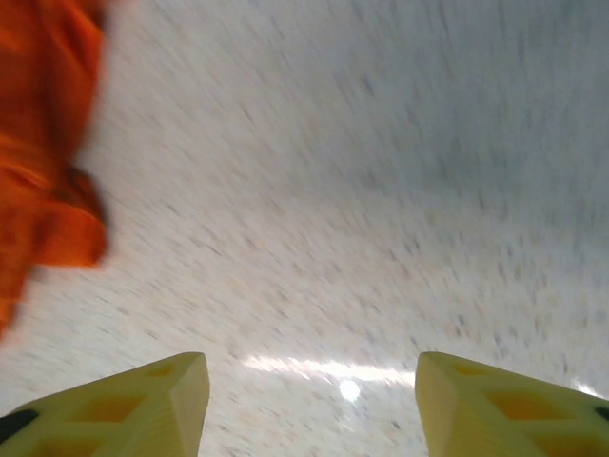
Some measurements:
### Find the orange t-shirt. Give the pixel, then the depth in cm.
column 43, row 171, 18.0 cm

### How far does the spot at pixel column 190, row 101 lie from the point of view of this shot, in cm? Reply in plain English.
About 18.1 cm.

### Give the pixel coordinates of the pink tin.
I'd need a view that shows the pink tin, and this one doesn't.

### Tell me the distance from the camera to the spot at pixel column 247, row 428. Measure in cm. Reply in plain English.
Roughly 19.3 cm.

